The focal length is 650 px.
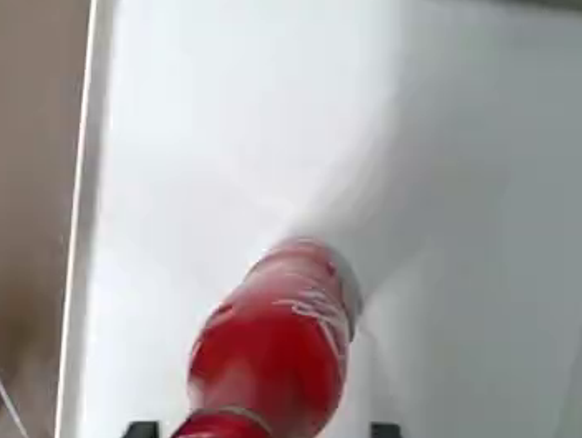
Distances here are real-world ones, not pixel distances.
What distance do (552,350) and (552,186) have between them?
0.079 metres

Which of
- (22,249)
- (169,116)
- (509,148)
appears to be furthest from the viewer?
(22,249)

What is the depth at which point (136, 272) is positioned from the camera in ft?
1.080

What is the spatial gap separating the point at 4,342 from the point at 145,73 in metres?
0.164

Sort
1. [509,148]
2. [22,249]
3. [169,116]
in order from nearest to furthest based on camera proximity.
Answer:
[509,148]
[169,116]
[22,249]

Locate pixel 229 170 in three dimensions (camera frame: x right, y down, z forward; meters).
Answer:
(-0.030, -0.024, 0.315)

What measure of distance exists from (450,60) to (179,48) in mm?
126

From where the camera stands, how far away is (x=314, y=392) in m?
0.189

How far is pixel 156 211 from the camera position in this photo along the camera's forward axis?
12.72 inches

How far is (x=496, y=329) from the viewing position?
307 mm

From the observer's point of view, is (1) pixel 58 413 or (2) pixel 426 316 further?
(1) pixel 58 413

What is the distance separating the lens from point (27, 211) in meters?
0.334

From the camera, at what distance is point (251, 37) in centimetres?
30.5

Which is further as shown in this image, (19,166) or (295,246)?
(19,166)

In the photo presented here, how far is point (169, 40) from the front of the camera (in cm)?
31.0

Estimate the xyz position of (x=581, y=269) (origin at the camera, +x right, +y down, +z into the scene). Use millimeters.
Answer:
(136, 24, 298)

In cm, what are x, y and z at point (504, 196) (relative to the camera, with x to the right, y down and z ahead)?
(10.0, -1.0, 29.8)

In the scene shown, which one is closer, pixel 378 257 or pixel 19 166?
pixel 378 257

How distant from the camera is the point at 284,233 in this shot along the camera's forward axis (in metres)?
0.315

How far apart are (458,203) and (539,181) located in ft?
0.124

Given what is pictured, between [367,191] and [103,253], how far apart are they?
13.8cm

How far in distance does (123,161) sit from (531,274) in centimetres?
20.5

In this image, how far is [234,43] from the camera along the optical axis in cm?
30.6
